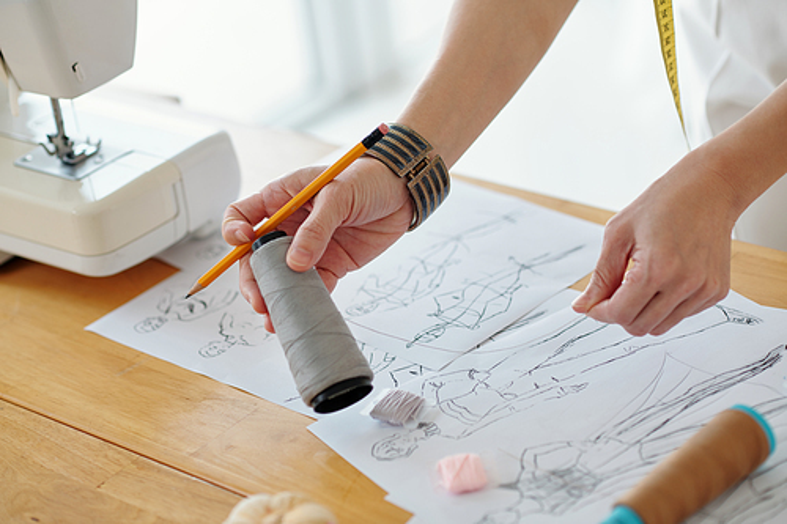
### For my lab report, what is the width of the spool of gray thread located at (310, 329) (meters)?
0.039 m

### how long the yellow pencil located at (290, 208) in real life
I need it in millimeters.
171 mm

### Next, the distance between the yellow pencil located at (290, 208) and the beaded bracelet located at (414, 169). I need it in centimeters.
10.7 cm

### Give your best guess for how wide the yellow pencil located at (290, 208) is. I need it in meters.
0.007 m

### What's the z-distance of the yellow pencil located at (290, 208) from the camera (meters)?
0.764 m

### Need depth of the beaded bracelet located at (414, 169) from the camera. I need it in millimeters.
827 mm

